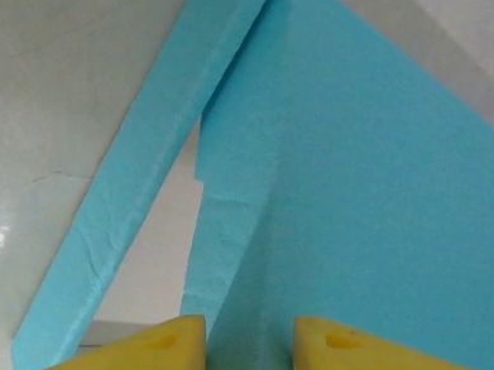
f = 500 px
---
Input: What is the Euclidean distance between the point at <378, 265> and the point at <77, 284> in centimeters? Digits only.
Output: 8.0
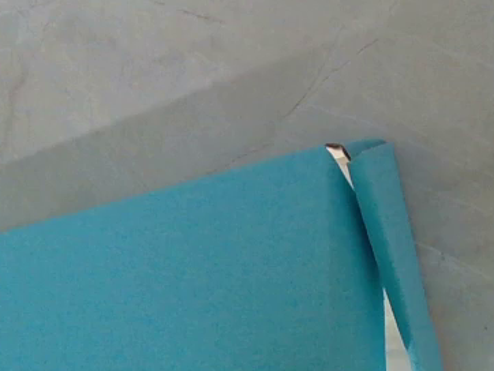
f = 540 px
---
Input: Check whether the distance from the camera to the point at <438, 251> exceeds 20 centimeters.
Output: nope
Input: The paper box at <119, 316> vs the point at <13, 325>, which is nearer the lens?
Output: paper box at <119, 316>
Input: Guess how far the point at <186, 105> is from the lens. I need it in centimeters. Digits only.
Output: 15.7
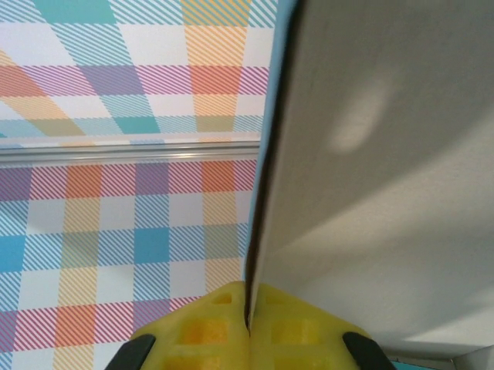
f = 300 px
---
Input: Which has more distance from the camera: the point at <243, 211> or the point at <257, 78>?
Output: point at <243, 211>
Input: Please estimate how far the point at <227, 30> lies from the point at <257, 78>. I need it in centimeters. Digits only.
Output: 12.6
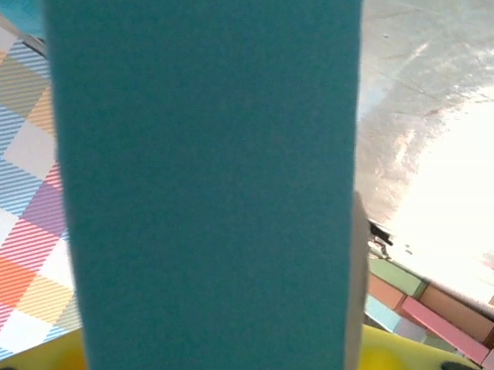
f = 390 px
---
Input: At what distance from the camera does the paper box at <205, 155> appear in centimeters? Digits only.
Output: 4.8
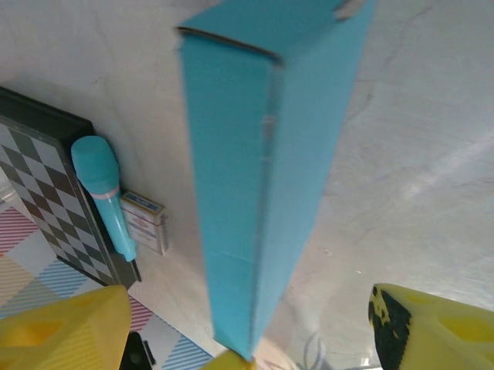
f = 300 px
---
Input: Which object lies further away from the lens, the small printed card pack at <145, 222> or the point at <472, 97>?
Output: small printed card pack at <145, 222>
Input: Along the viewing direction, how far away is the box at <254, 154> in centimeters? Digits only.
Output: 8.3
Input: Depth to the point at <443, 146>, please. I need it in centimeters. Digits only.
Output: 18.7
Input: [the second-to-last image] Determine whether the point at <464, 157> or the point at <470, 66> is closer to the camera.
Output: point at <470, 66>
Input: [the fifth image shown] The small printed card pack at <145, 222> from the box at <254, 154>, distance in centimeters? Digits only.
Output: 33.6
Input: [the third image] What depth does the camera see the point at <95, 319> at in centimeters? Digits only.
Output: 70.8
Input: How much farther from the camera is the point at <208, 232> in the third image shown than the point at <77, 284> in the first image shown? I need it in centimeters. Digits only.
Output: 64.9
